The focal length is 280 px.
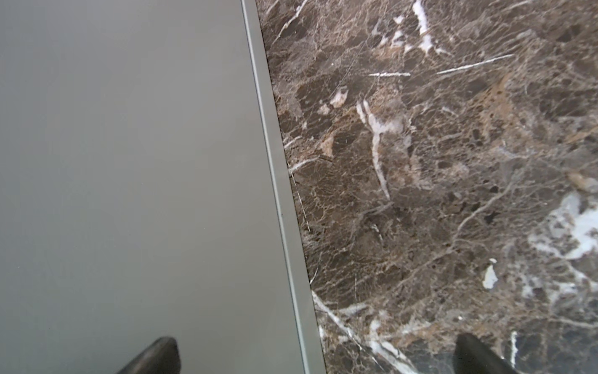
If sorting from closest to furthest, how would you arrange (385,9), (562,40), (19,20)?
(19,20)
(562,40)
(385,9)

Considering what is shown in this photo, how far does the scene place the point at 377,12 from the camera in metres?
0.21

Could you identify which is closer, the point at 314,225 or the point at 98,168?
the point at 98,168

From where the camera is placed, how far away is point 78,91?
4.97 inches

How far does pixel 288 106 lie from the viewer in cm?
24.6

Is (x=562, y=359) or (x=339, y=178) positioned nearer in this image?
(x=562, y=359)

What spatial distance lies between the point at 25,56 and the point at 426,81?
0.650 ft

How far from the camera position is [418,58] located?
0.18 m

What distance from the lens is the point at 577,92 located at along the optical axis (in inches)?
5.23

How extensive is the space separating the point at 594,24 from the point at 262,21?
9.74 inches

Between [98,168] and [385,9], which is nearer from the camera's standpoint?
[98,168]

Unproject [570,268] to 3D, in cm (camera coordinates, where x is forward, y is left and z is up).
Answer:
(12.5, -12.8, -3.6)

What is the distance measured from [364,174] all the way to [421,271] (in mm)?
69

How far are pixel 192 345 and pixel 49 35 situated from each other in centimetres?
13.7

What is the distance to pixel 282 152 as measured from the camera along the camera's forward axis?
238mm

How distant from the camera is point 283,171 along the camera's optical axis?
0.23 m

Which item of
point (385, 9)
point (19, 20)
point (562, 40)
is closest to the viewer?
point (19, 20)

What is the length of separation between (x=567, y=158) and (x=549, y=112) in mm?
24

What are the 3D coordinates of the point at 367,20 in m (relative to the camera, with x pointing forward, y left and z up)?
(0.211, -0.052, 0.118)

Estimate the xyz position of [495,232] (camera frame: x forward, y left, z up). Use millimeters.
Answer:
(144, -105, -23)

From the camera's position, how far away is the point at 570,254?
0.12 m

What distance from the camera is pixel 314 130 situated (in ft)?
0.74

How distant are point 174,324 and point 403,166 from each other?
149 mm
